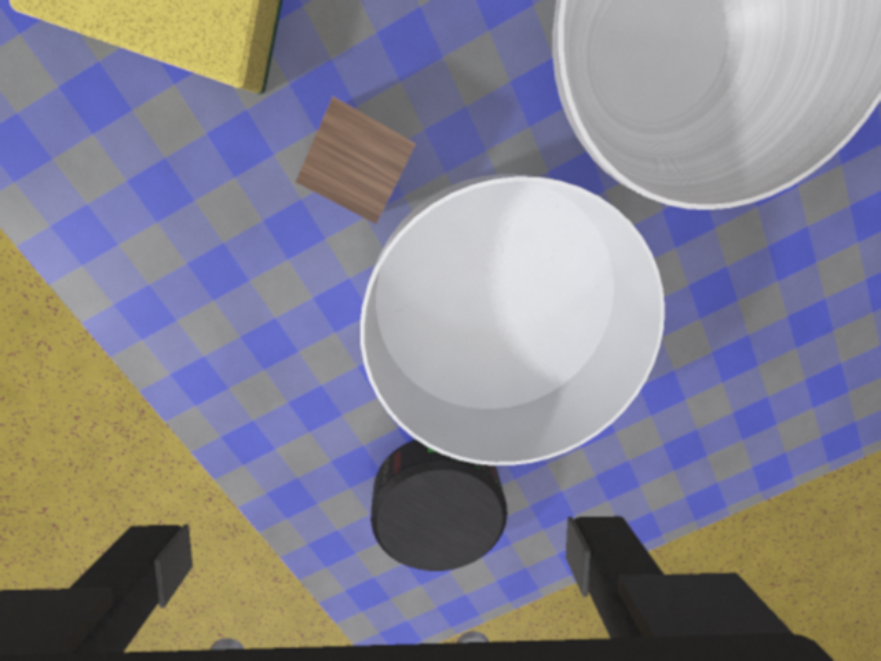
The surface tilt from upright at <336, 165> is 90 deg.
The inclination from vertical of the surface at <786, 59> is 34 deg.
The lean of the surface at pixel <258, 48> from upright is 0 deg.
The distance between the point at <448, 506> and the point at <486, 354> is 9.4 cm.
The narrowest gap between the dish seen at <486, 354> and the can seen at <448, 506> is 2.1 cm.
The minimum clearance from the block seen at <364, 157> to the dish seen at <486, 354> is 0.9 cm.
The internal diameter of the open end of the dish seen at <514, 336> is 14.3 cm.
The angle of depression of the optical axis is 69 deg.
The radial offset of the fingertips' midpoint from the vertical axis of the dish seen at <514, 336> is 5.8 cm.
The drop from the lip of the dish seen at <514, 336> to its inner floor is 5.3 cm.
